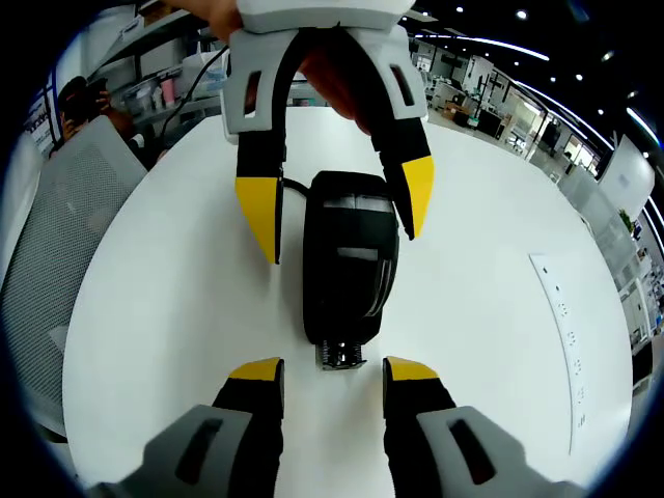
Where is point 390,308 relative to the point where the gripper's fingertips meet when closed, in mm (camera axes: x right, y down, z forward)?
(37, -22, 34)

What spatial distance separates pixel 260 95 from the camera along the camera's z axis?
7.9 cm

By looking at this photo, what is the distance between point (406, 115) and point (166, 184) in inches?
12.15

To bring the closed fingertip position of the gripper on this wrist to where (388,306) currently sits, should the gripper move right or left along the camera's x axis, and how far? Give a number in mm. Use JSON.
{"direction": "right", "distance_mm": 36}

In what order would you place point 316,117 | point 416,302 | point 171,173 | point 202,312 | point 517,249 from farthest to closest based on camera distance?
1. point 316,117
2. point 171,173
3. point 517,249
4. point 416,302
5. point 202,312

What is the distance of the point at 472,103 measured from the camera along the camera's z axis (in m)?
3.071

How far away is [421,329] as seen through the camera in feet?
0.496

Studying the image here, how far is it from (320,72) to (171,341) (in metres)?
0.214

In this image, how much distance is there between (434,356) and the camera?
138 millimetres

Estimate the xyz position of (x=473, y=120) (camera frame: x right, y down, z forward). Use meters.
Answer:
(2.714, -2.675, 3.093)

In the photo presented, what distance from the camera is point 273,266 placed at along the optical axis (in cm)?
17.2

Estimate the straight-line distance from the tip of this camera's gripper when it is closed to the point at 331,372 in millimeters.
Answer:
15

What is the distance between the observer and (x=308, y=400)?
0.115m

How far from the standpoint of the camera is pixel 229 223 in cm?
19.4

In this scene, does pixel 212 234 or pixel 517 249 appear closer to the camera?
pixel 212 234

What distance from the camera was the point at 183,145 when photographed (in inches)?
11.88

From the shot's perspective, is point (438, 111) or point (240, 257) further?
point (438, 111)

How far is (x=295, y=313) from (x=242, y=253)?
0.071 m

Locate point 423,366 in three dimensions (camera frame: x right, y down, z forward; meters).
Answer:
(0.042, 0.052, 0.089)

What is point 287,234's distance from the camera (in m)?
0.193

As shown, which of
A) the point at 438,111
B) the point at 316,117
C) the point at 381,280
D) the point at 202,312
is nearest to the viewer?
the point at 381,280

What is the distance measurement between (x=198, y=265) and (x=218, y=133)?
1.030 ft

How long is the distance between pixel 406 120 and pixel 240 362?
0.175 metres

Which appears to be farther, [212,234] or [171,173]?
[171,173]

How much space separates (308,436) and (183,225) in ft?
0.720

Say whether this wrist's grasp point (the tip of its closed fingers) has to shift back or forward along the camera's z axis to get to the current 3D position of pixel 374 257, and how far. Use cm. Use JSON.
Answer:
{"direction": "back", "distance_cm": 2.9}

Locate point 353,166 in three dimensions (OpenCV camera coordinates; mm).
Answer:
(23, -119, 275)
